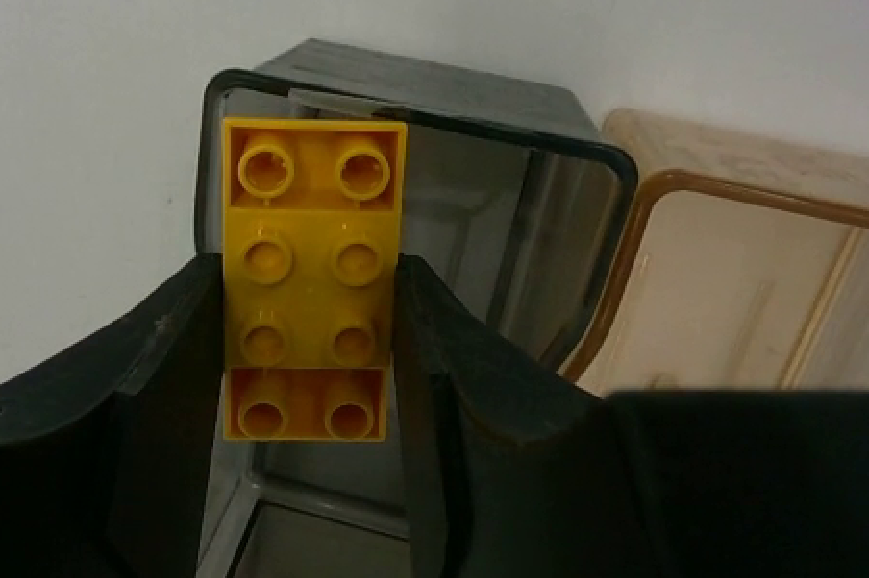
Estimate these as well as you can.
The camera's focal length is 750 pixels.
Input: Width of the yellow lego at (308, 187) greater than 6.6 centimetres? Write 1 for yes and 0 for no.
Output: 0
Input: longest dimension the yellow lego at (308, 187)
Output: About 5.9 centimetres
